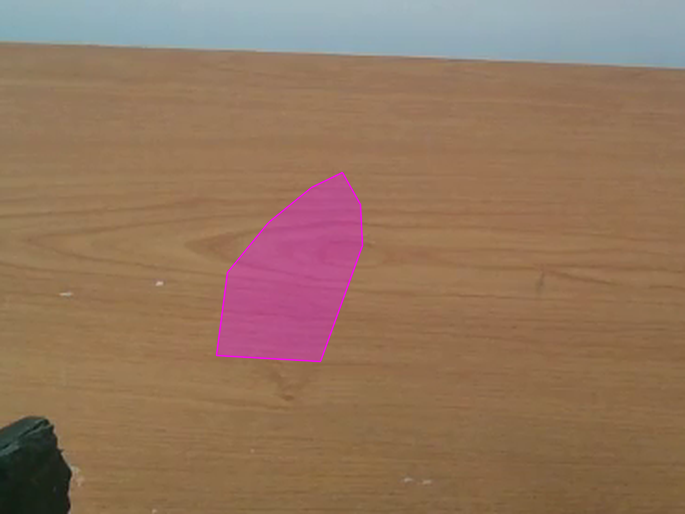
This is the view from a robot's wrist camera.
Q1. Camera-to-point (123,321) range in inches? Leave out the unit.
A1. 11.1

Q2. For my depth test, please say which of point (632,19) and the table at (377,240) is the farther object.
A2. point (632,19)

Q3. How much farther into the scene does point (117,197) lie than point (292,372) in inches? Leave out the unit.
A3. 3.4

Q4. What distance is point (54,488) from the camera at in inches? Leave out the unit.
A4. 3.9

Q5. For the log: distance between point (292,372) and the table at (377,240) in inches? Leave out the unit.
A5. 3.1

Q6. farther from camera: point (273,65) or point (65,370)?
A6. point (273,65)

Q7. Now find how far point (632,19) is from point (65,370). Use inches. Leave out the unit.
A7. 14.5

